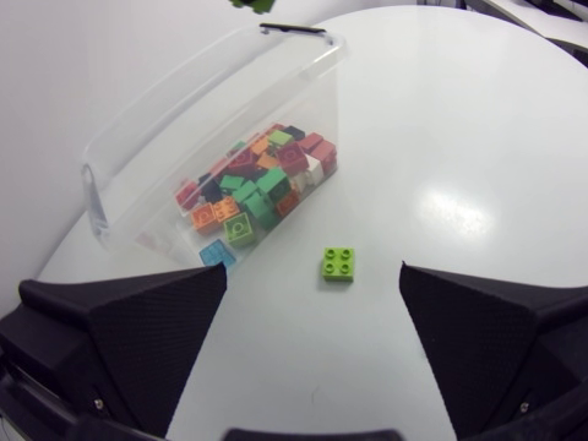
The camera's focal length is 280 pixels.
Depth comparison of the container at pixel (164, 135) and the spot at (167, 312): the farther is the container at pixel (164, 135).
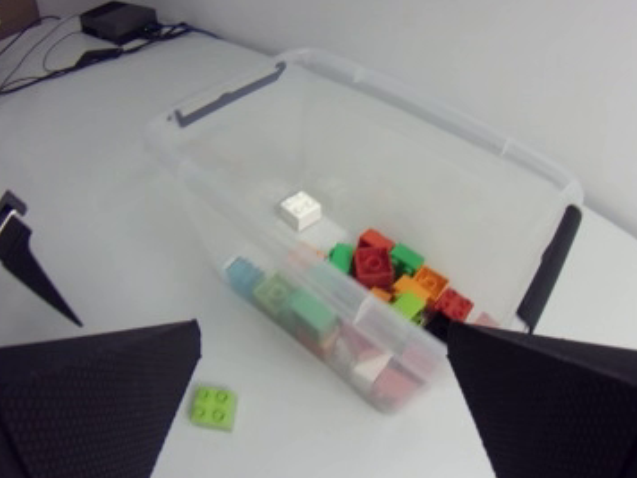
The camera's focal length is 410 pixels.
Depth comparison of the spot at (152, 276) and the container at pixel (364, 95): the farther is the spot at (152, 276).
